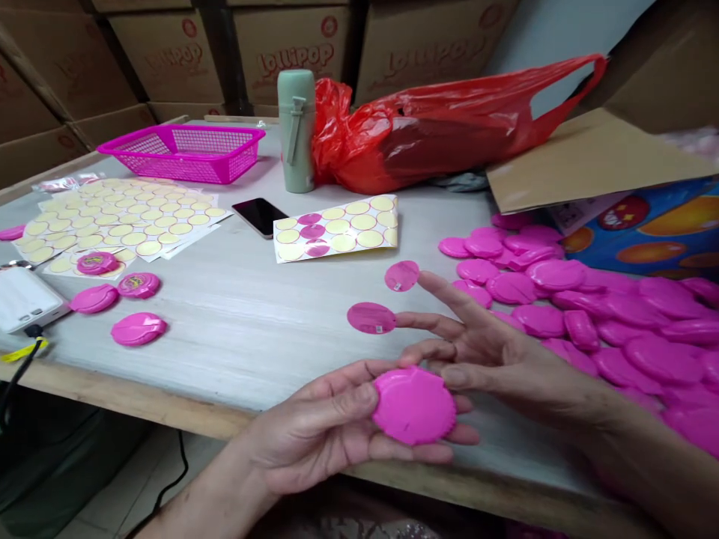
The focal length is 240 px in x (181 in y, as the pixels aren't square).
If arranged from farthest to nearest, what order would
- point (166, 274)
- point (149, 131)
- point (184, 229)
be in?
point (149, 131) → point (184, 229) → point (166, 274)

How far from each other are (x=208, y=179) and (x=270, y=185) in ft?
0.48

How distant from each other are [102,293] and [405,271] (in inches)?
15.52

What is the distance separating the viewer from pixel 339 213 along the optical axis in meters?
0.41

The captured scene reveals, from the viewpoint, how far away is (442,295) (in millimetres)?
216

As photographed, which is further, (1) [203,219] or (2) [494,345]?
(1) [203,219]

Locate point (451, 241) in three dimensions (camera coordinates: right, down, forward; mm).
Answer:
(142, -60, 430)

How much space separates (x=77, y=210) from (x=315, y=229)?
486 mm

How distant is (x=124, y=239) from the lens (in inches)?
12.83

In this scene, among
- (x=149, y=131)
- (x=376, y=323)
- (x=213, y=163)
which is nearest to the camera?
(x=376, y=323)

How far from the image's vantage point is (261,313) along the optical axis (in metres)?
0.29

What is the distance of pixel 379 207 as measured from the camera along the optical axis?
16.60 inches

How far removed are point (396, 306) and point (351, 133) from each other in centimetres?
41.7

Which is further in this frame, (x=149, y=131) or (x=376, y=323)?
(x=149, y=131)

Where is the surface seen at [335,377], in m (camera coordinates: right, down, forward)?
(-0.020, 0.119, 0.194)

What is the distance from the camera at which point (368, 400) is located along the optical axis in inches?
6.00

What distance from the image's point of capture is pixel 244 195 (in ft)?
1.60

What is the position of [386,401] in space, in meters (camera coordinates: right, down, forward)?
(0.016, 0.112, 0.159)

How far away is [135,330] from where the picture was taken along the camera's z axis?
22.8 cm

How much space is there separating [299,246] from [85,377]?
13.13 inches

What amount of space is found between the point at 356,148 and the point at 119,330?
21.06 inches

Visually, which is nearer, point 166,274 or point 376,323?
point 376,323

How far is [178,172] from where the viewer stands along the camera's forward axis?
479 mm
